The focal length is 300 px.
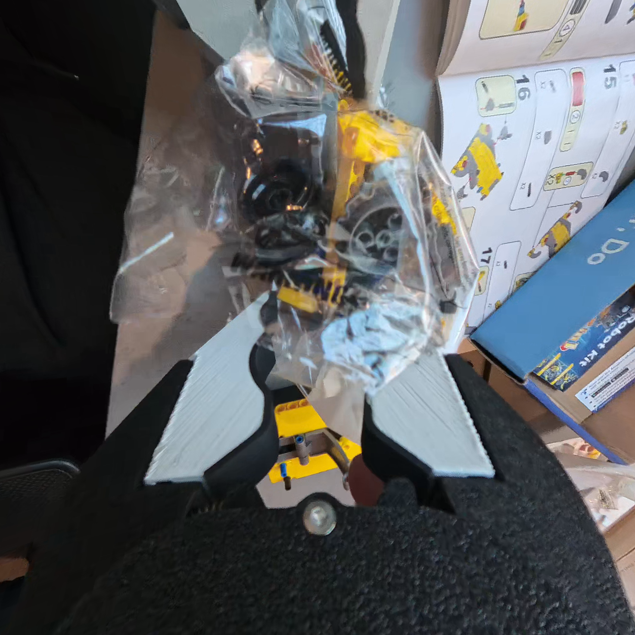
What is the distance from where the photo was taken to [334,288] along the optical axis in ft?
0.27

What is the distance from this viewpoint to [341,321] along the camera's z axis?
8.1 cm

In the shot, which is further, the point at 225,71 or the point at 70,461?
the point at 70,461

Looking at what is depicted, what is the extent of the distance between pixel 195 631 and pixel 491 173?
0.21 meters

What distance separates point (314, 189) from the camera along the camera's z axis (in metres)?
0.08

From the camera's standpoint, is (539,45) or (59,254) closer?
(539,45)

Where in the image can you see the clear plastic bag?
[312, 207]

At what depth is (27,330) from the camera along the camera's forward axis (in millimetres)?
239

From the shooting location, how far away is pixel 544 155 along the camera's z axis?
171mm

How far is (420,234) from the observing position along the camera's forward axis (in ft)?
0.28

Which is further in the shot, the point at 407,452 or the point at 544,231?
the point at 544,231

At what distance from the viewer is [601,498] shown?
0.962ft

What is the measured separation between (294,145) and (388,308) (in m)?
0.05

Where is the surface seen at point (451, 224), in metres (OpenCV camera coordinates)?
(0.043, -0.030, 0.096)

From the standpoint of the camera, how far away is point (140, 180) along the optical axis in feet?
0.49

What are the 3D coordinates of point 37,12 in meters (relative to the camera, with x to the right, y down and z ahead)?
(-0.173, -0.189, 0.194)

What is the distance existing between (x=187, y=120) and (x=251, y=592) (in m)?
0.17

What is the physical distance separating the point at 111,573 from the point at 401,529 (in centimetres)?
4.5

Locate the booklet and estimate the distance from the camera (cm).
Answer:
(553, 129), 16.5 cm
